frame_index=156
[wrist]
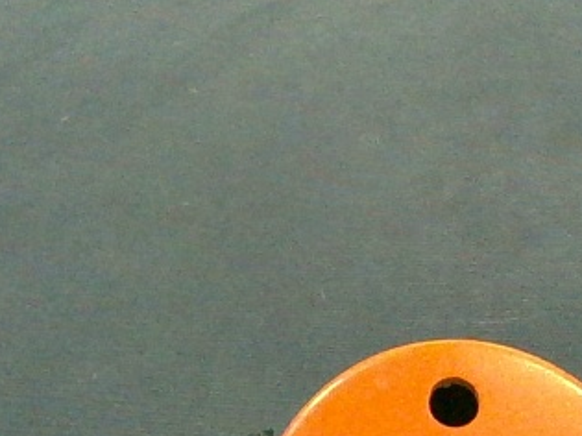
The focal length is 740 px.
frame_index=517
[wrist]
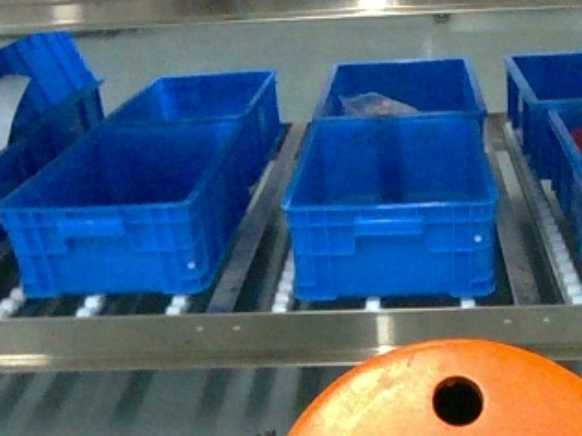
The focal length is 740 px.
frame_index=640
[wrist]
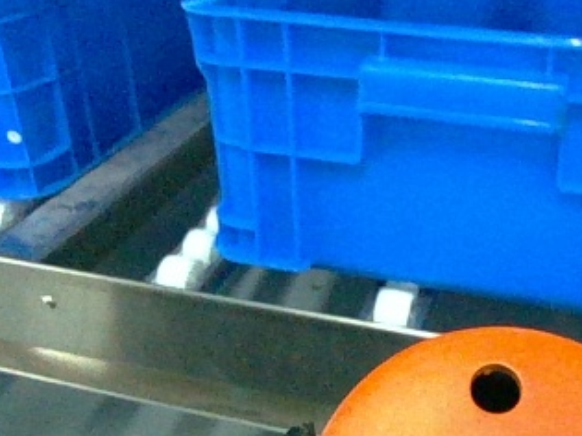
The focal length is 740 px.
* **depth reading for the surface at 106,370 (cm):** 48.3
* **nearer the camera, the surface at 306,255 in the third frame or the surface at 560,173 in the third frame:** surface at 560,173 in the third frame
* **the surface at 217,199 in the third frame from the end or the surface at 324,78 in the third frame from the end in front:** surface at 217,199 in the third frame from the end
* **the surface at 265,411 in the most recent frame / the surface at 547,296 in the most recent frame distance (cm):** 18.3
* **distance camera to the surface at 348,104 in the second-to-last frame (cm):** 170.5
